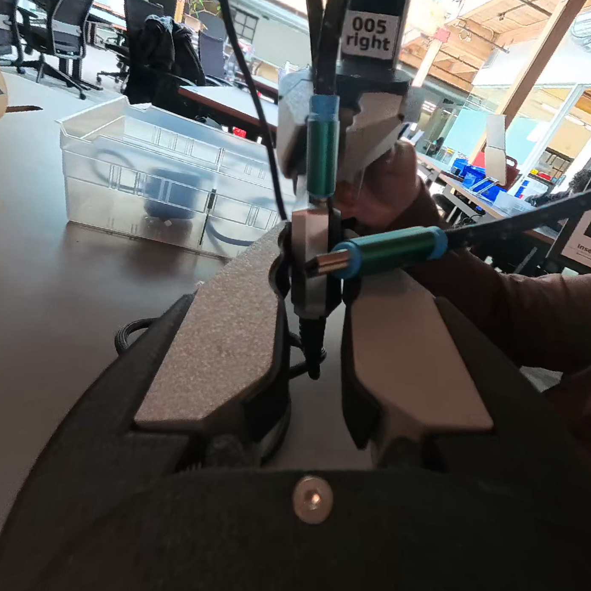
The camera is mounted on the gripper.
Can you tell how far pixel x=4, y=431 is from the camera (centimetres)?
Depth: 20.0 centimetres.

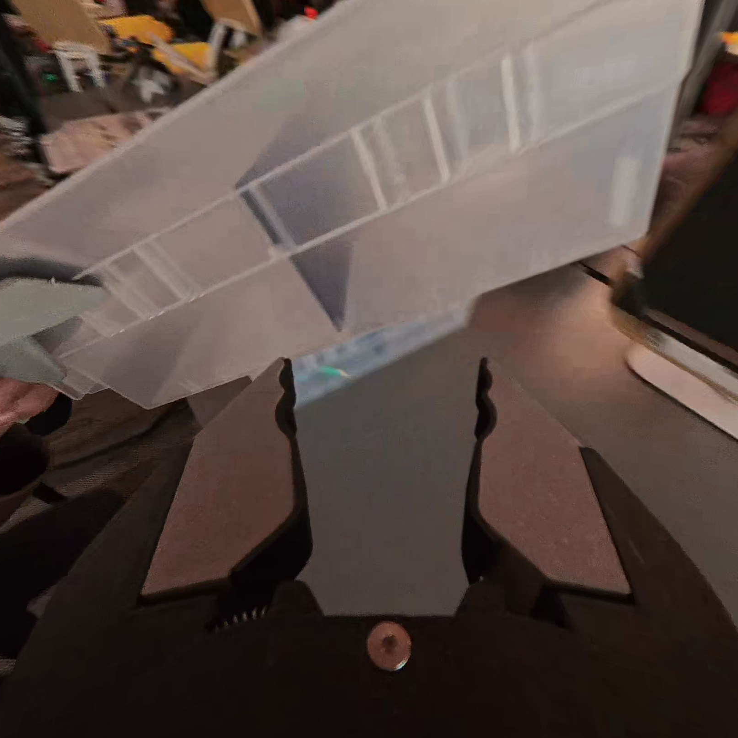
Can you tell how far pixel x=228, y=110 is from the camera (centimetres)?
Depth: 11.2 centimetres.

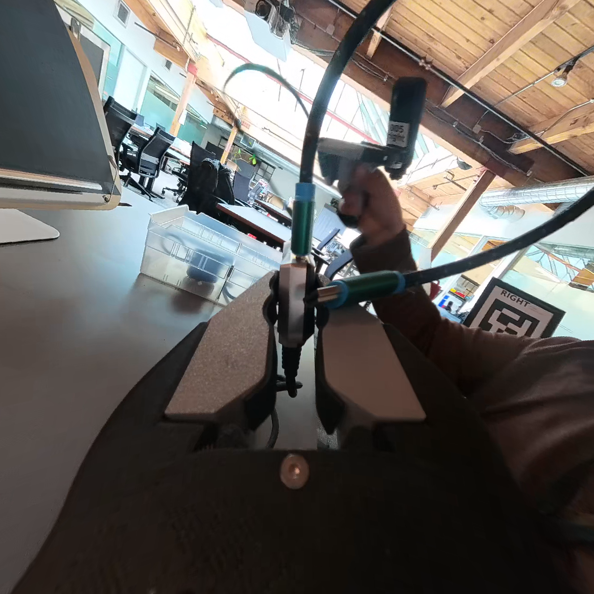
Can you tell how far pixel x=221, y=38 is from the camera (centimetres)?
Depth: 465.5 centimetres.

